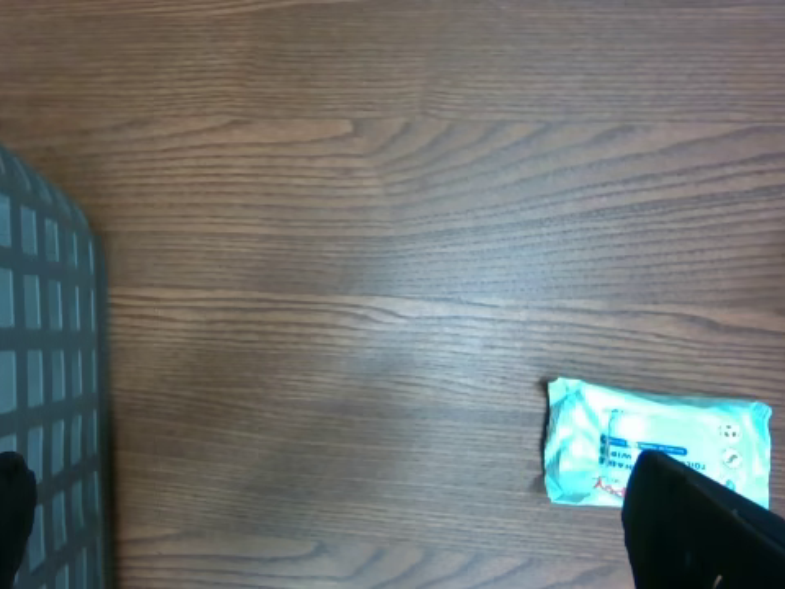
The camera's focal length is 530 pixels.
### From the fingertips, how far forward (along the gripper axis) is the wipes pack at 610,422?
The wipes pack at 610,422: 7.0 inches.

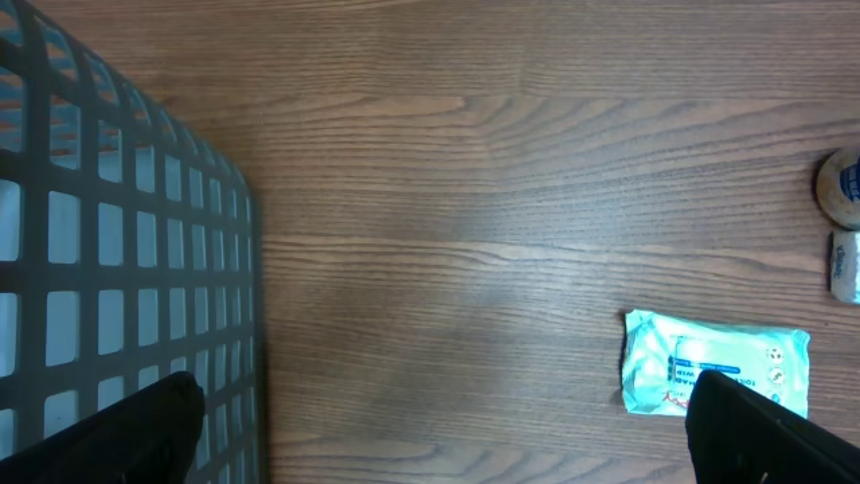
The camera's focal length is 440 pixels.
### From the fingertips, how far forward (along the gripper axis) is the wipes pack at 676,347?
The wipes pack at 676,347: 6.9 inches.

